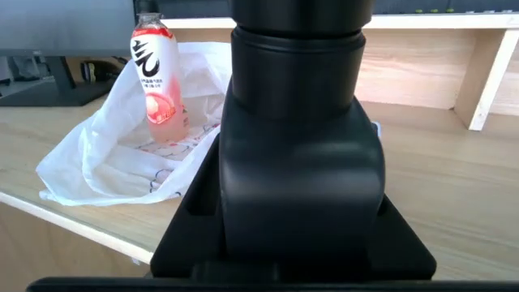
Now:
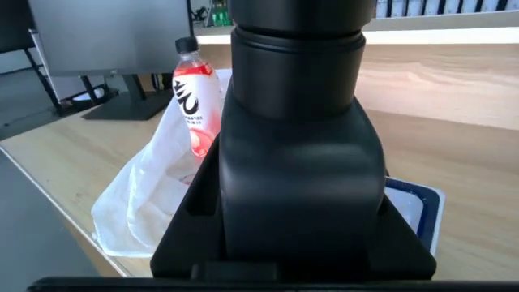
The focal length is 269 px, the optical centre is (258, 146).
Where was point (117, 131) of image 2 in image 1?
[44, 117]
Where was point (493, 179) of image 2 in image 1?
[403, 133]
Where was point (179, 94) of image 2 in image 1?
[139, 54]
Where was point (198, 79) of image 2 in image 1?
[159, 41]
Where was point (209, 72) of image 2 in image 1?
[170, 36]
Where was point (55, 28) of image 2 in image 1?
out of view
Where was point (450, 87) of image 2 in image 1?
[367, 72]
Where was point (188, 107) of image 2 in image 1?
[148, 68]
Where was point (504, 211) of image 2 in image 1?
[413, 150]
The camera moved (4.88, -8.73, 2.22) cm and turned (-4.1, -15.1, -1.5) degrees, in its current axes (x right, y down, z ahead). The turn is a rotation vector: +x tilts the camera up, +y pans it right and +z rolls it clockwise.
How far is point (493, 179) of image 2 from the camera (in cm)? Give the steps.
Same point in image 1: (403, 133)
Lens distortion: small
Corrected for the turn = (403, 133) rotated by (4.1, 15.1, 1.5) degrees = (515, 114)
Parallax in y = 114 - 179 = -65 px
Pixels from centre = 114 - 146 = -32 px
Depth = (focal length × move down - pixels from centre × move ahead) / parallax = (269 × (-8.73) - (-32) × 2.22) / (-65) = (-2348.37 - (-71.04)) / (-65) = -2277.33 / (-65) = 35.0 cm
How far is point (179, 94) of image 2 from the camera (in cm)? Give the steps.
Same point in image 1: (139, 54)
Lens distortion: small
Corrected for the turn = (139, 54) rotated by (4.1, 15.1, 1.5) degrees = (217, 38)
Parallax in y = 38 - 94 = -56 px
Pixels from centre = 38 - 146 = -108 px
Depth = (focal length × move down - pixels from centre × move ahead) / parallax = (269 × (-8.73) - (-108) × 2.22) / (-56) = (-2348.37 - (-239.76)) / (-56) = -2108.61 / (-56) = 37.7 cm
